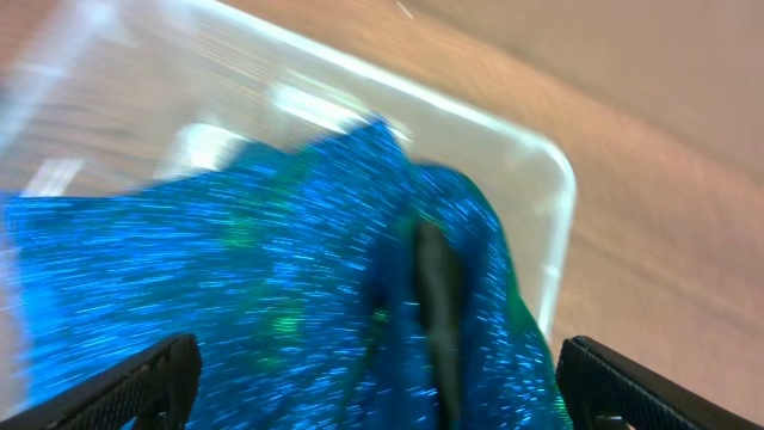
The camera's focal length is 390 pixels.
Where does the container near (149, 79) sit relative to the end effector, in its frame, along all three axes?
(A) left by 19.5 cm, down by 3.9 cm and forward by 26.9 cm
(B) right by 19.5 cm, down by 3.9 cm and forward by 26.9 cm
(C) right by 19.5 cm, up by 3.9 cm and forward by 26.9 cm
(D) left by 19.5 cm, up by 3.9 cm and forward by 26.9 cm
D
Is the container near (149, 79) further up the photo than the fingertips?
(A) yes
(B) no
A
